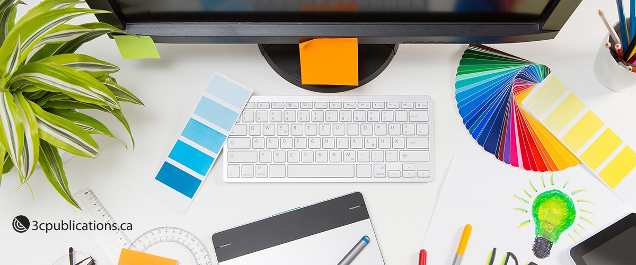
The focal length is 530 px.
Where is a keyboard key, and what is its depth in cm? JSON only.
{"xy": [320, 170], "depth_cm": 71.4}
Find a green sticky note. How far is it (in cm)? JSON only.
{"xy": [136, 47], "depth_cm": 67.2}
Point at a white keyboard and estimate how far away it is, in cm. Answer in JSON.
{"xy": [332, 139], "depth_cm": 72.4}
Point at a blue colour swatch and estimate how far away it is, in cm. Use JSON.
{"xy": [191, 157], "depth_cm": 71.6}
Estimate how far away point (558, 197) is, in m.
0.703
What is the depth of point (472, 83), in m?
0.748
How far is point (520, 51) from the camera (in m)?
0.761
